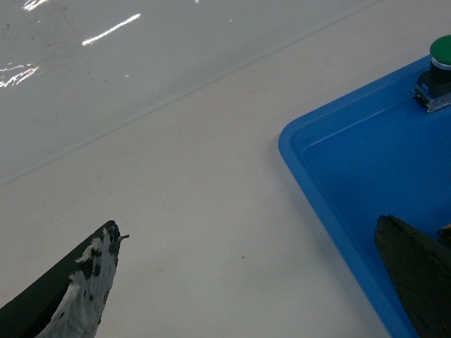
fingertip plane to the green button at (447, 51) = 22.2 cm
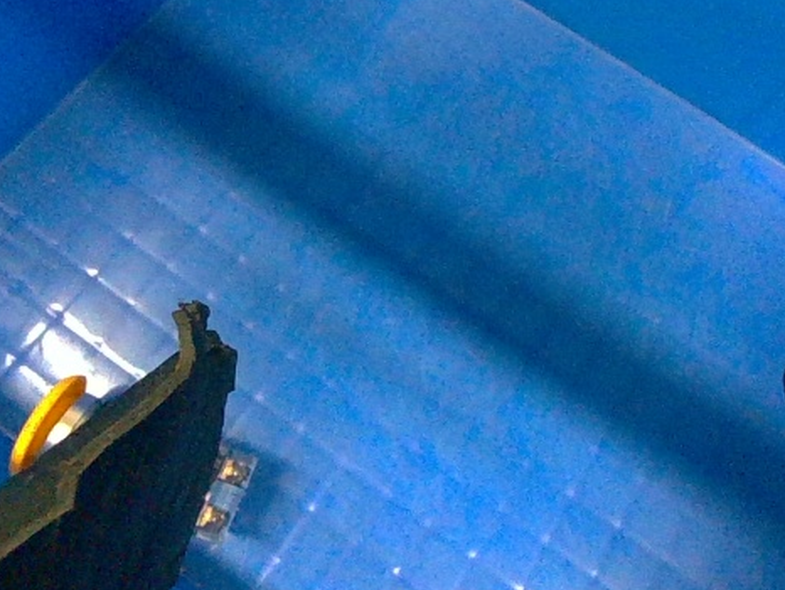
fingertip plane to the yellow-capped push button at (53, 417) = 8.2 cm
